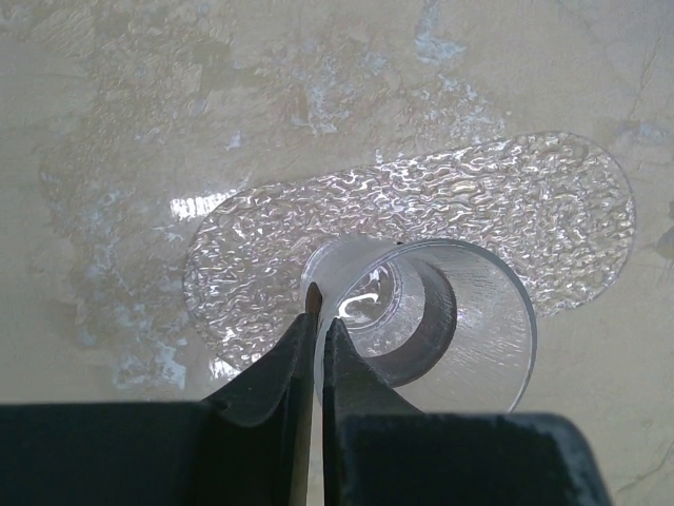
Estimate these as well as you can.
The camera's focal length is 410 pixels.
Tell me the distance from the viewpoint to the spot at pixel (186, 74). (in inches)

Around 9.2 in.

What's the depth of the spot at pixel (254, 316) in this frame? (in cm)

Maybe 24.6 cm.

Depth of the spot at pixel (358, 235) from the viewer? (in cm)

Looks like 25.2 cm.

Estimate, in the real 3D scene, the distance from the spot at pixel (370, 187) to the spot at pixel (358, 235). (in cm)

That's roughly 3.0 cm.

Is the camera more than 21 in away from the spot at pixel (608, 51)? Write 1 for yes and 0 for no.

0

